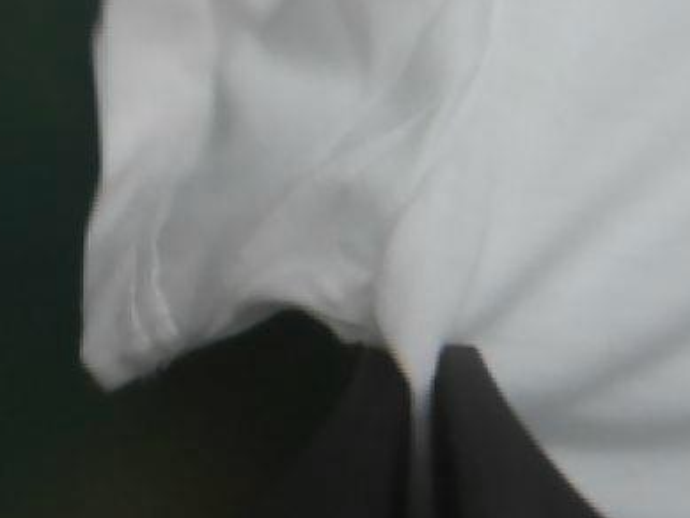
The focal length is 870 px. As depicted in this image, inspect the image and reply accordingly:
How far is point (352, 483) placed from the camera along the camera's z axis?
0.084 m

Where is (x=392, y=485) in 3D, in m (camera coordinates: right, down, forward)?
(0.005, 0.022, 0.089)

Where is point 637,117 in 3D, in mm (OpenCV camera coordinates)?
(57, -27, 166)

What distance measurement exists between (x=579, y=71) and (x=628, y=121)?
0.045ft

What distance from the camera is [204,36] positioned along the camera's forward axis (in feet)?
0.586

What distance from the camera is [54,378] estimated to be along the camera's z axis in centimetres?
19.7

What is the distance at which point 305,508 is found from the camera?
81 mm

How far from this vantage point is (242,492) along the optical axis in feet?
0.623

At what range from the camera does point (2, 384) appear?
0.199 meters

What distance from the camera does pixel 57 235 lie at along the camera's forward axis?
0.648ft

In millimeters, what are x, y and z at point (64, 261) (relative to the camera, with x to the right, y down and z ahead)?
(-60, 0, 197)

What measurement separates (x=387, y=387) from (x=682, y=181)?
0.298ft

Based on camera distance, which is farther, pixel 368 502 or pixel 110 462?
pixel 110 462

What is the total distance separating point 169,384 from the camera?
192 mm

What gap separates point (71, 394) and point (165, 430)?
0.071 feet

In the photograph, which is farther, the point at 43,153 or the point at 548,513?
the point at 43,153

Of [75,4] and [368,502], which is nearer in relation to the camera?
[368,502]

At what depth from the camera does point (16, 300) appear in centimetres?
19.9

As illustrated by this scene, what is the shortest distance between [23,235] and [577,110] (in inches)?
4.82

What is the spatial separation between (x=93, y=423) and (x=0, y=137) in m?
0.066
